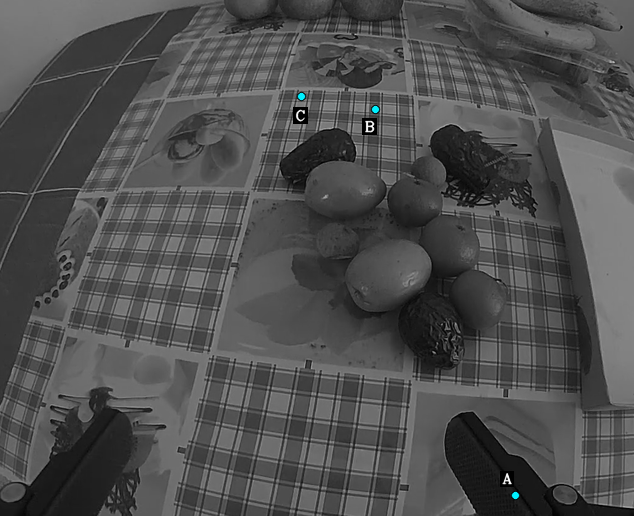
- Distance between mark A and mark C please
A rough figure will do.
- Roughly 0.34 m.
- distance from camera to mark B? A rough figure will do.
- Looks like 0.32 m.
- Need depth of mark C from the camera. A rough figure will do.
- Approximately 0.33 m.
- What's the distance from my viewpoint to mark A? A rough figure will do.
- Mark A sits about 0.06 m away.
